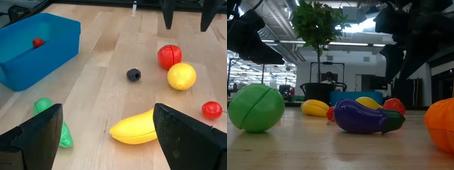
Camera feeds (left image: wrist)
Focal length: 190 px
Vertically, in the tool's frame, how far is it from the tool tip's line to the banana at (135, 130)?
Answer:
3.0in down
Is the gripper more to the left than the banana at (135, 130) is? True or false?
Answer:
True
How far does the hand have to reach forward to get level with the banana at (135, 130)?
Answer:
3.7in
